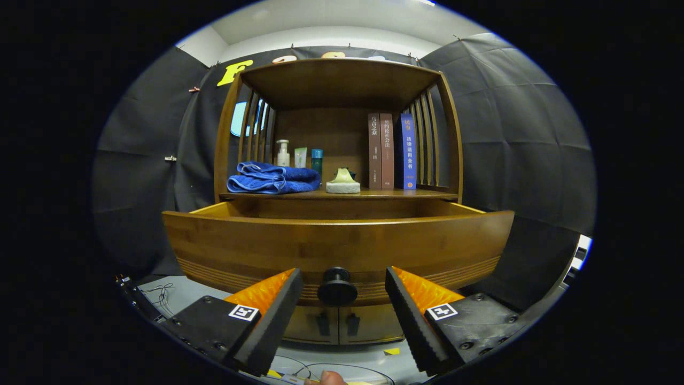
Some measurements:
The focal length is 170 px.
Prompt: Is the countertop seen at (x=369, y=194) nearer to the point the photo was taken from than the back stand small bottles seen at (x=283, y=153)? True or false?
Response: true

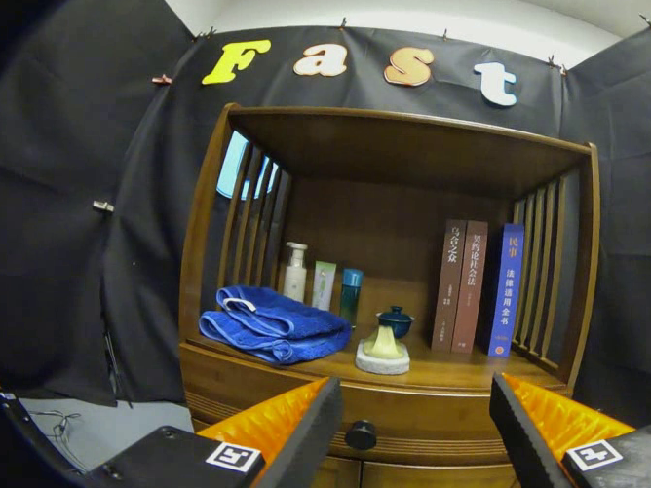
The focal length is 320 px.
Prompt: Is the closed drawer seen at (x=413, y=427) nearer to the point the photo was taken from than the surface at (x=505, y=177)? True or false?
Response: true

